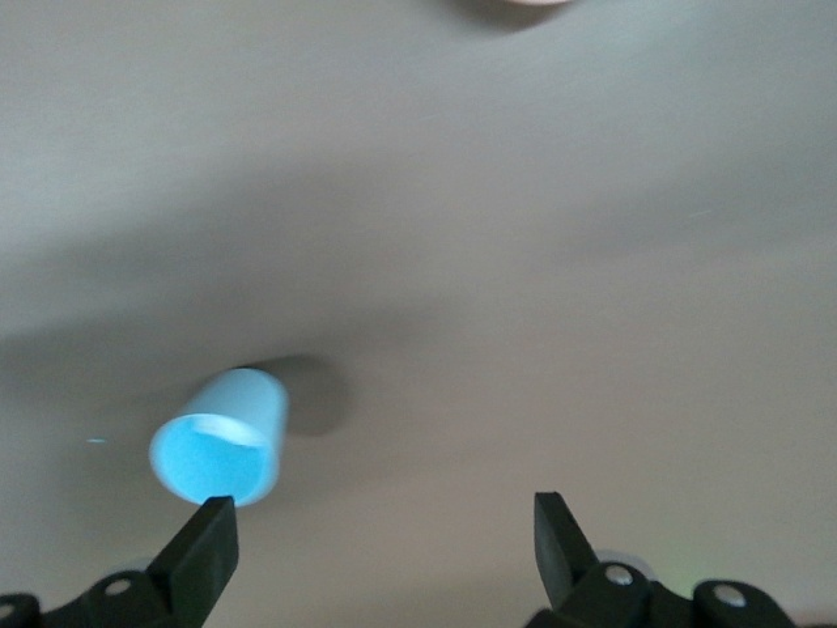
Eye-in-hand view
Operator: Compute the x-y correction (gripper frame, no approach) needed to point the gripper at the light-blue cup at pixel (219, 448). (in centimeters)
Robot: 12.2 cm to the left, 4.8 cm down
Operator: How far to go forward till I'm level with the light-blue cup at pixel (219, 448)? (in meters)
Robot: 0.168 m
